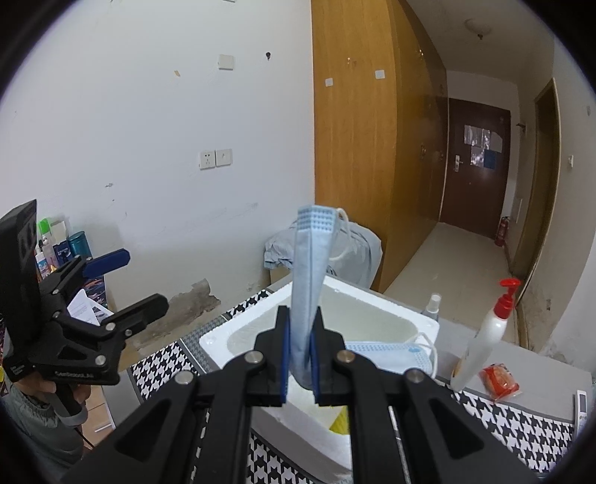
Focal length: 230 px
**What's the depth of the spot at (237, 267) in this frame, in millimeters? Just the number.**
1324

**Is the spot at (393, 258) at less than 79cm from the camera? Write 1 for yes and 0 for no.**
0

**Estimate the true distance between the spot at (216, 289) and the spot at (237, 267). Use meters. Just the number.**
0.18

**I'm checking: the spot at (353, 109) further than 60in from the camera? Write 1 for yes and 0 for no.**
0

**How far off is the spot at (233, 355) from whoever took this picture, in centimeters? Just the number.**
18

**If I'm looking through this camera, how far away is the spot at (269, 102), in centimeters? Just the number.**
109

